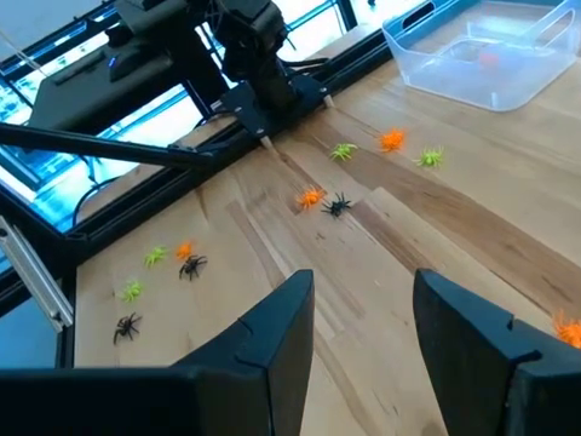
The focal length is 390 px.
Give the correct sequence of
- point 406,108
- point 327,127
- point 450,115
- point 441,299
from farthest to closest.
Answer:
point 327,127 > point 406,108 > point 450,115 > point 441,299

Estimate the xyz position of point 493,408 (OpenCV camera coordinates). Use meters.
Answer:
(0.034, 0.032, 0.061)

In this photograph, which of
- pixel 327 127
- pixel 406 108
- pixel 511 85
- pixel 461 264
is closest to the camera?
pixel 461 264

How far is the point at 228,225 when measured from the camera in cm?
47.2

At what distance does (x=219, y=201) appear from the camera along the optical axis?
515 millimetres

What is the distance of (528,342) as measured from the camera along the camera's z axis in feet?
0.202

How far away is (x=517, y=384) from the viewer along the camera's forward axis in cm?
5.4

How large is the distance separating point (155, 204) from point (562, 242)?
1.584 ft

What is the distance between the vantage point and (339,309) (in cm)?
32.1

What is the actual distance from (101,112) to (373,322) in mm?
816

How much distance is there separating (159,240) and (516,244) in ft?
1.340

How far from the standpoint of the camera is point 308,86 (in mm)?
566

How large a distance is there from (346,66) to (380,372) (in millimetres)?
473

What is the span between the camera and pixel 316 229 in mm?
400

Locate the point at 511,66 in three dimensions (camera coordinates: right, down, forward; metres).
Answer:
(0.213, -0.147, 0.356)

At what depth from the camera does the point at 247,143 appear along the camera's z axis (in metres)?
0.564

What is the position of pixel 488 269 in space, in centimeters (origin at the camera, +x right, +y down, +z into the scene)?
(15.1, 3.9, 28.5)

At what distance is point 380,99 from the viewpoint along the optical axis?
20.32 inches

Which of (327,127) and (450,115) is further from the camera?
(327,127)

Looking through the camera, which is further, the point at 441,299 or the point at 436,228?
the point at 436,228

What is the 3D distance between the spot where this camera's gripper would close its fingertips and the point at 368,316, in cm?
21.0

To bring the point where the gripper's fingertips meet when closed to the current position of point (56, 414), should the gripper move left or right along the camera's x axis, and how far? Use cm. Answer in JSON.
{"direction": "left", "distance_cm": 4.3}

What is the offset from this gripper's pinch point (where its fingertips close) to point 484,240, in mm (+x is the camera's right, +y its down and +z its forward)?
(135, 0, 194)

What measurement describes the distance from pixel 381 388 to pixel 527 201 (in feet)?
0.633

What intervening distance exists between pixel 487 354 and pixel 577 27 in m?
0.452

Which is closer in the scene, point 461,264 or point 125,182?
point 461,264

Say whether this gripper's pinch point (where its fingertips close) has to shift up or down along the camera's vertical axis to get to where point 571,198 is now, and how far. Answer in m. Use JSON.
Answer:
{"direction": "up", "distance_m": 0.035}
